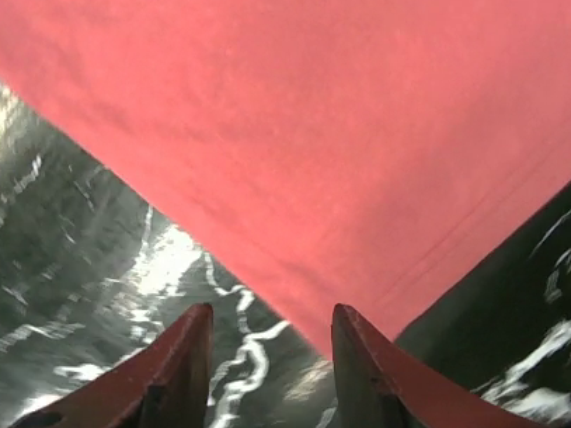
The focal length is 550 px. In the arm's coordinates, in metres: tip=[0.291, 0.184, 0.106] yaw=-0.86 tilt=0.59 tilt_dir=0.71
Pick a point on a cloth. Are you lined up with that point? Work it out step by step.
Cloth: at (299, 83)
Going straight down, the gripper lands at: (272, 227)
Error right in the picture: about 0.012 m
Error up in the picture: about 0.061 m
Picture right, in the arm's axes = (cos(yaw), sin(yaw)) = (cos(-0.86), sin(-0.86)) = (0.652, -0.758)
Picture up, in the arm's axes = (-sin(yaw), cos(yaw)) = (0.758, 0.652)
Move = error right * picture right + error up * picture up = 0.012 * (0.652, -0.758) + 0.061 * (0.758, 0.652) = (0.054, 0.031) m
New position = tip + move = (0.291, 0.184) + (0.054, 0.031) = (0.345, 0.215) m
Distance to move = sqrt(0.054^2 + 0.031^2) = 0.062 m
Lined up (within 0.02 m)? 0.062 >= 0.02, so no
